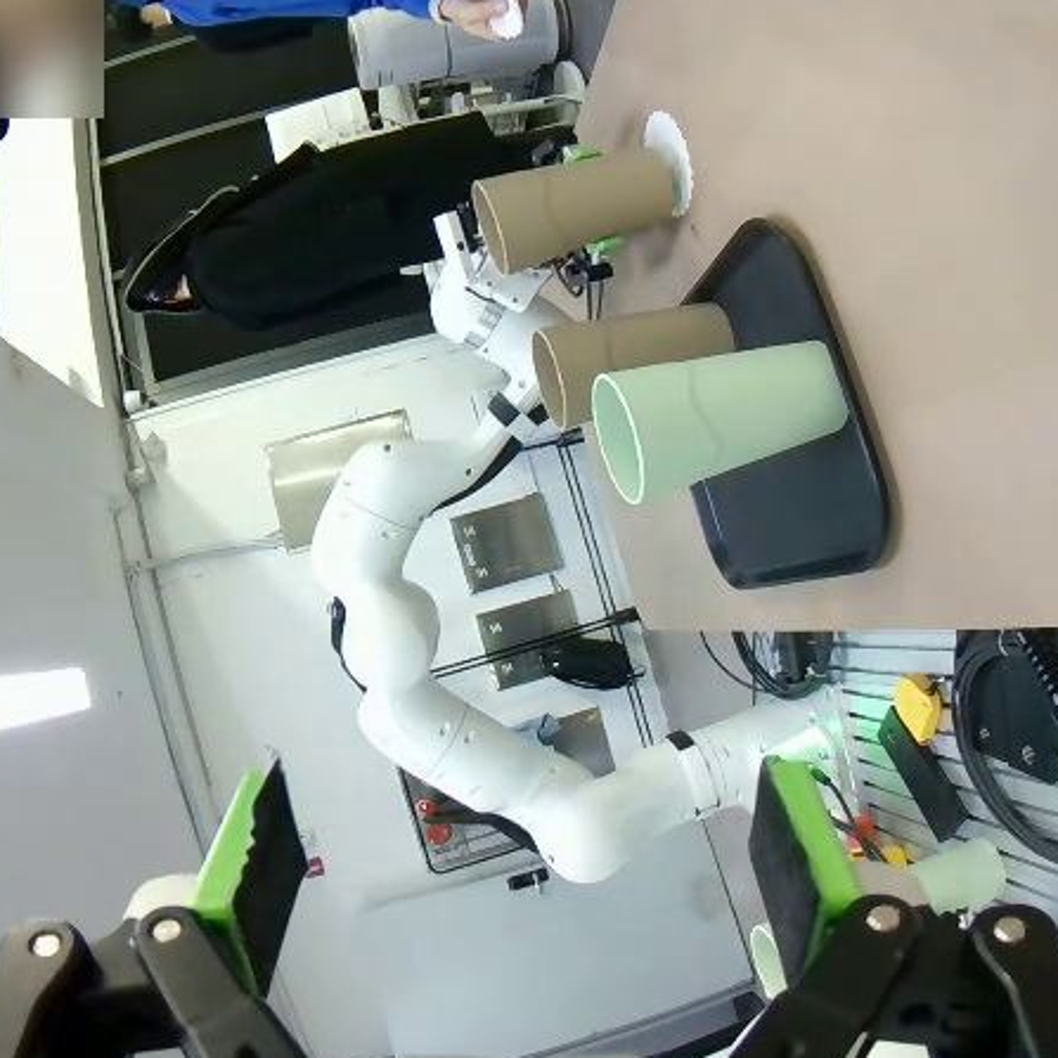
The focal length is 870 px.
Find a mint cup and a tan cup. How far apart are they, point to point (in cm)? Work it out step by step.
Mint cup: pixel (678, 424), depth ~ 51.1 cm
Tan cup: pixel (545, 211), depth ~ 66.6 cm
Difference across the image ~ 20.9 cm
Depth difference = 66.6 - 51.1 = 15.5 cm
Distance = sqrt(difference across the image**2 + depth difference**2) = sqrt(20.9**2 + 15.5**2) = 26.0 cm
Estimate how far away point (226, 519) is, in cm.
427.4
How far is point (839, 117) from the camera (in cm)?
44.9
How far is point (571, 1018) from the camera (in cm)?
396.6
